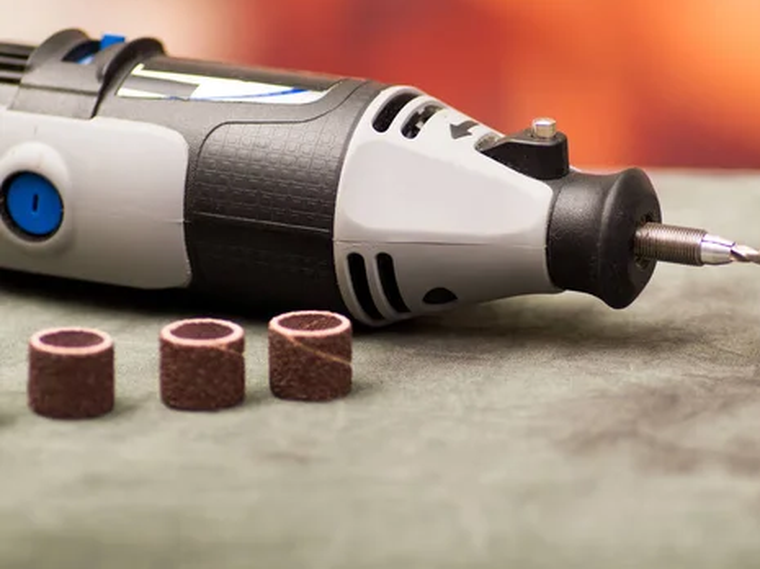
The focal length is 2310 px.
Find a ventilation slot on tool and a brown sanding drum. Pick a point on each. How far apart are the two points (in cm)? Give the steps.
Ventilation slot on tool: at (363, 286), depth ~ 39.0 cm
Brown sanding drum: at (201, 365), depth ~ 35.8 cm
Offset in the image plane ~ 2.6 cm
Depth offset = 39.0 - 35.8 = 3.2 cm
Straight-line distance = sqrt(offset in the image plane**2 + depth offset**2) = sqrt(2.6**2 + 3.2**2) = 4.1 cm
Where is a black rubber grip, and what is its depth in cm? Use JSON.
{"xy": [270, 208], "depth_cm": 38.5}
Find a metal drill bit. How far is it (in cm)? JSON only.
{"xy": [716, 250], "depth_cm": 38.1}
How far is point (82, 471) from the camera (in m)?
0.335
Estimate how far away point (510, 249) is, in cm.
38.0
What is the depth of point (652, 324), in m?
0.411
